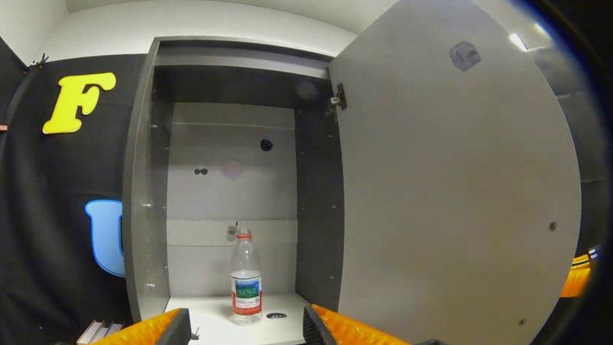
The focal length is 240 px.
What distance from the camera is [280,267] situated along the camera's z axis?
62.0 centimetres

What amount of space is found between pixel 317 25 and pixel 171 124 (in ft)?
3.981

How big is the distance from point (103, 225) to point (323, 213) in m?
0.670

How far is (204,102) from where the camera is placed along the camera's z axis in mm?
619

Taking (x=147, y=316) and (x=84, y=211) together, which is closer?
(x=147, y=316)

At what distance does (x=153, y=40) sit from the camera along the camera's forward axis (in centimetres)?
32.0

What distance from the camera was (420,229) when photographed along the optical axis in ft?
0.874

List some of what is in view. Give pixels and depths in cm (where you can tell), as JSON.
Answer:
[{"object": "cabinet door", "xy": [457, 186]}, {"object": "white shelf", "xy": [217, 328], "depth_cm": 34.8}, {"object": "open cabinet", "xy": [142, 186], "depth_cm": 31.4}, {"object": "bottle", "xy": [246, 277], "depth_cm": 40.1}]

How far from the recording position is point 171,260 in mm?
498

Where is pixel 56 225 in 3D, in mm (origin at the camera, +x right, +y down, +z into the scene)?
(-800, 177, 440)

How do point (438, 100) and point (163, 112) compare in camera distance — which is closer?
point (438, 100)

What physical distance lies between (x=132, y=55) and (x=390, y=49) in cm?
98.0

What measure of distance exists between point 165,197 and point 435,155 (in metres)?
0.574

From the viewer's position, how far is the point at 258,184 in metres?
0.644

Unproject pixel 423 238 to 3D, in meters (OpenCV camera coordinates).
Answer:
(0.147, 0.084, 0.260)

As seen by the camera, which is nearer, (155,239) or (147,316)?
(147,316)

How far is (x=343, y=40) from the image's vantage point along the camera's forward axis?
4.251 feet

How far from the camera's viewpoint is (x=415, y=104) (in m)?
0.287
